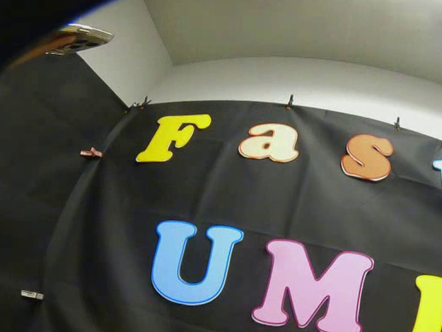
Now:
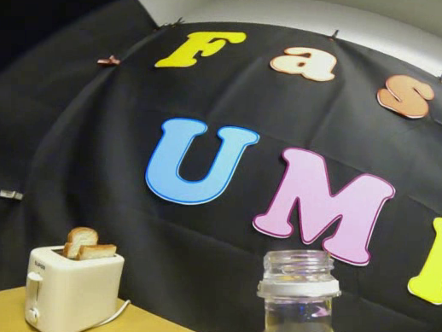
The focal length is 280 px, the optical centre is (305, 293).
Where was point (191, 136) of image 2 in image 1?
[184, 238]
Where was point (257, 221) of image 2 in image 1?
[255, 314]
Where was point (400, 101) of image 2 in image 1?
[363, 165]
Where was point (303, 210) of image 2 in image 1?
[294, 297]
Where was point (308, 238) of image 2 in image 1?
[302, 322]
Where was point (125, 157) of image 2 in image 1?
[129, 261]
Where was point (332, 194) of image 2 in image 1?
[317, 278]
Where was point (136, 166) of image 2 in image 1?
[141, 269]
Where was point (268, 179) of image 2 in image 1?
[258, 274]
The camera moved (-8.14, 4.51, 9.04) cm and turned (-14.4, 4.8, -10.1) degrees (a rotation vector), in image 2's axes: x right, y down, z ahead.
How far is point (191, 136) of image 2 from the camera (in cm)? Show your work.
Match in image 1: (184, 238)
Lens distortion: too large to triangulate
Depth ~ 68.4 cm
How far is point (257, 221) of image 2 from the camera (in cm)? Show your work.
Match in image 1: (255, 314)
Lens distortion: too large to triangulate
Depth ~ 73.2 cm
